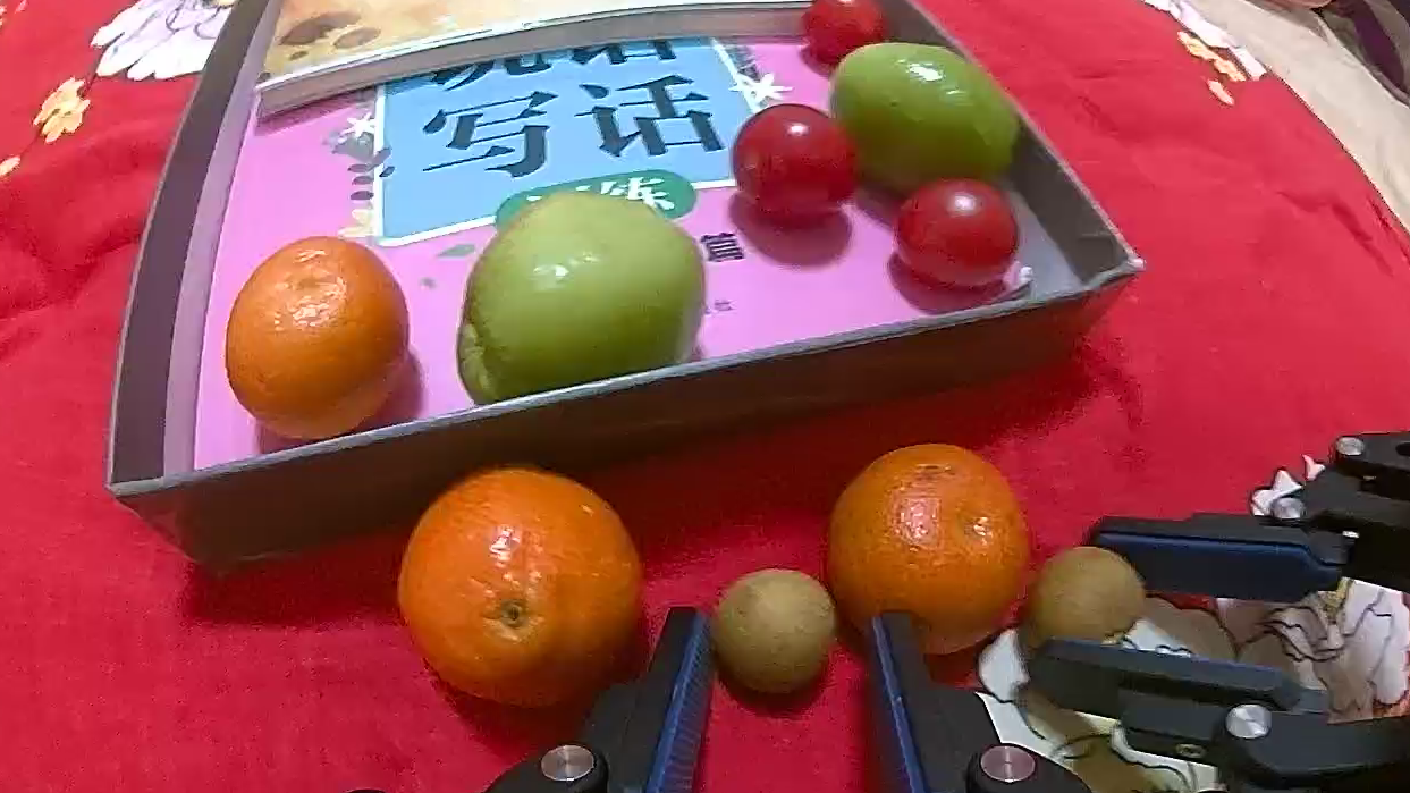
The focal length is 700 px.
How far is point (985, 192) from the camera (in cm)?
15.9
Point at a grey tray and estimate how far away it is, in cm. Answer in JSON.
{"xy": [289, 499], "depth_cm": 9.4}
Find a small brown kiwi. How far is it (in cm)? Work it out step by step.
Pixel: (775, 617)
Endpoints: (752, 690), (792, 571)
Size in pixels = sqrt((792 - 752)**2 + (690 - 571)**2) = 126 px
Physical size ~ 2.3 cm
Depth = focal length * physical size / size in pixels = 700 * 2.3 / 126 = 12.8 cm
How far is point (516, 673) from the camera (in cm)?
9.2
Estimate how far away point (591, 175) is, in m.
0.166
